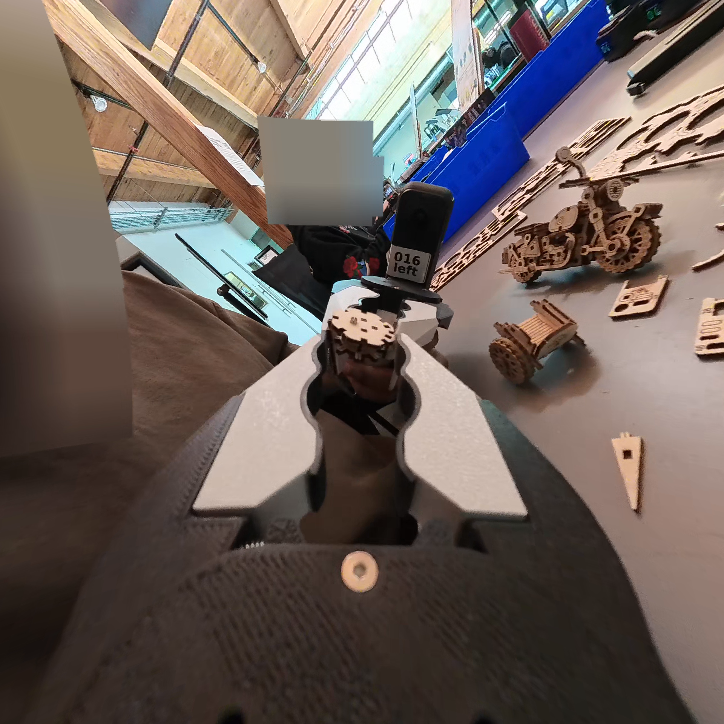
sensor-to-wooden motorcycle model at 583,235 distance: 22.0 centimeters
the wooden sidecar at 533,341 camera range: 18.9 centimeters
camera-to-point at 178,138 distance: 172.3 centimeters
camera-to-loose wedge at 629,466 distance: 12.9 centimeters
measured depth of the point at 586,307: 21.2 centimeters
